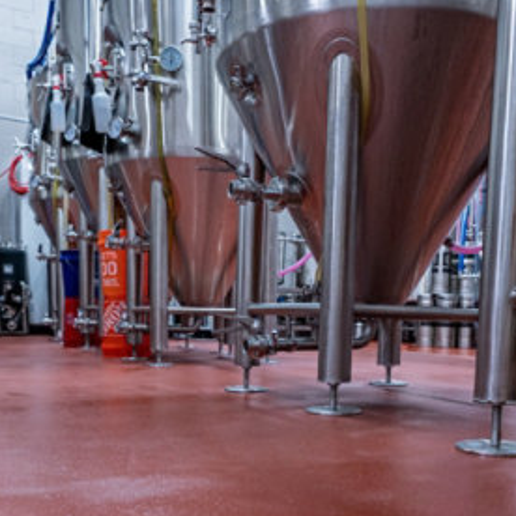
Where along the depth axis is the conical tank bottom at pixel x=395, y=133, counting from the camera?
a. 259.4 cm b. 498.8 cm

a

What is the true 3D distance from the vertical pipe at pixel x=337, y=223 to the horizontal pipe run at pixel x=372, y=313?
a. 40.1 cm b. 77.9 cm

a

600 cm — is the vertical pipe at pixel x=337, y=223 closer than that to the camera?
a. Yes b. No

a

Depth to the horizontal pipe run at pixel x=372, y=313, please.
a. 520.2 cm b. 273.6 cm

b

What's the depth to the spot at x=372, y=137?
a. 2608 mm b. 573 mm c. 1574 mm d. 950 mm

a

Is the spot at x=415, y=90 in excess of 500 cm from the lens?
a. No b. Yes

a

